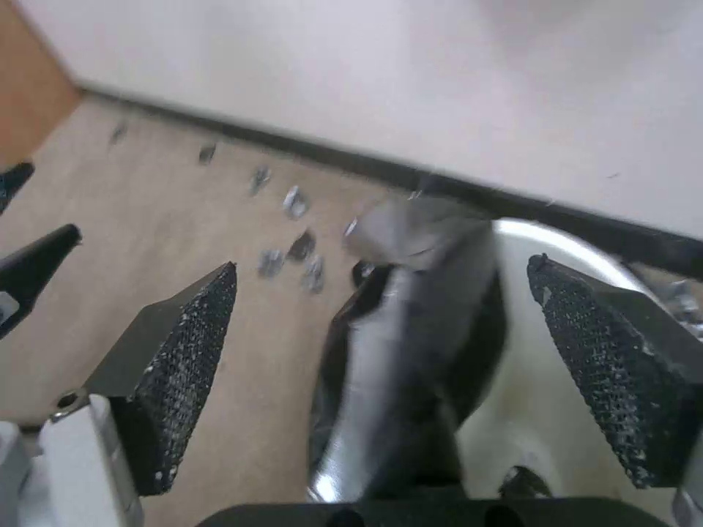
Operator: Estimate how far the surface at (x=214, y=407) lies from the surface at (x=435, y=188) in the physical scene.
Robot: approximately 49.2 cm
Operator: If I'm looking through this camera, how far away is the surface at (x=455, y=189)?
Robot: approximately 64.5 cm
Operator: Find the depth of the surface at (x=435, y=188).
Robot: approximately 67.4 cm
Operator: Tell me how far into the scene the surface at (x=37, y=404) sits, measured from the camera.
Robot: approximately 64.9 cm
Operator: How far off is the surface at (x=214, y=407) from whoever took this picture?
Robot: approximately 59.5 cm
Operator: Please determine how far apart the surface at (x=44, y=304) and the surface at (x=37, y=404) are.
Robot: approximately 21.3 cm
Operator: For this image, is the surface at (x=44, y=304) less than 40 cm away from the camera? Write 1 for yes and 0 for no.
Robot: 0
